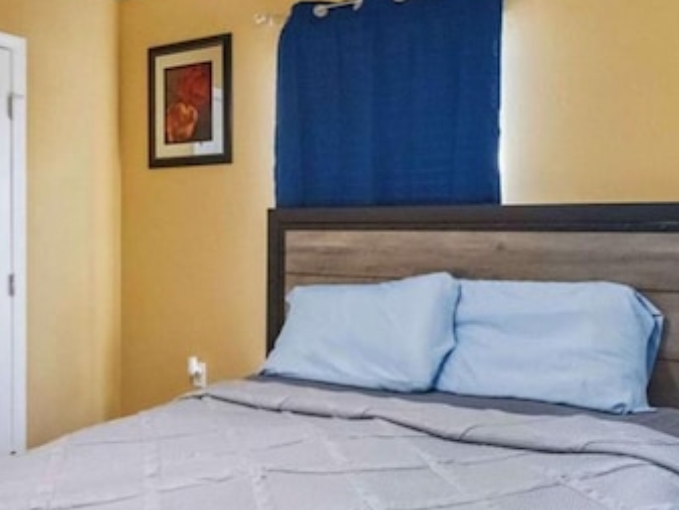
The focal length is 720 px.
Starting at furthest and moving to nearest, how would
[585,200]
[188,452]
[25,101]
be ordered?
[25,101]
[585,200]
[188,452]

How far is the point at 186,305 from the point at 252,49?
118cm

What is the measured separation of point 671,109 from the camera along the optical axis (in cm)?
229

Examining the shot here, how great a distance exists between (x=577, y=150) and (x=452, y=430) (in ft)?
3.79

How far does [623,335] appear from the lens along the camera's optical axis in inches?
81.5

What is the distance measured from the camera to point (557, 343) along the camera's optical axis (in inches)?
83.4

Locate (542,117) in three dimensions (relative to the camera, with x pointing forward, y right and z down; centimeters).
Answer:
(249, 69, -47)

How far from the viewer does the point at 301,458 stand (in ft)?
5.18

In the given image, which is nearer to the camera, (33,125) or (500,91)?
(500,91)

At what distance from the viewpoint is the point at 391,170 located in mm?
2697

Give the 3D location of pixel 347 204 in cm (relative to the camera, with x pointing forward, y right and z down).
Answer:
(279, 3, -20)

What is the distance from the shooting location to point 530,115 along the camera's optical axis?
8.24ft

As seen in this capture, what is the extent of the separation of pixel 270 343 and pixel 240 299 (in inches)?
12.2

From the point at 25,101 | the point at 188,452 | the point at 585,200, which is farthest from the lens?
the point at 25,101

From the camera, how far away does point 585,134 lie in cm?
242

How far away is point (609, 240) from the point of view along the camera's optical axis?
2.26 metres

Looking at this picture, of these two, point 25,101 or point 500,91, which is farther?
point 25,101

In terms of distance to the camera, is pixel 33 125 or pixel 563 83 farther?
pixel 33 125

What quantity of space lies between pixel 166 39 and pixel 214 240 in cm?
99

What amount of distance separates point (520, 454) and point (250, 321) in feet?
5.52

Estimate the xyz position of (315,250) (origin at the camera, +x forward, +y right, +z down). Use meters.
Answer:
(2.79, -0.10, -0.02)

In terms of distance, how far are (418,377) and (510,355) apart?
28cm

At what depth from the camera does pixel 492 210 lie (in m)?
2.46
